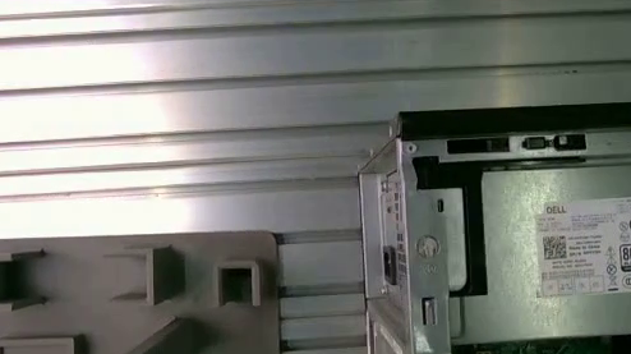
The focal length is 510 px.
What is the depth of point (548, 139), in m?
0.21
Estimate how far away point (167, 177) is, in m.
0.38
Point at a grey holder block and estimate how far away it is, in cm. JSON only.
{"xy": [161, 280], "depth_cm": 34.5}
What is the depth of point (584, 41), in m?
0.39
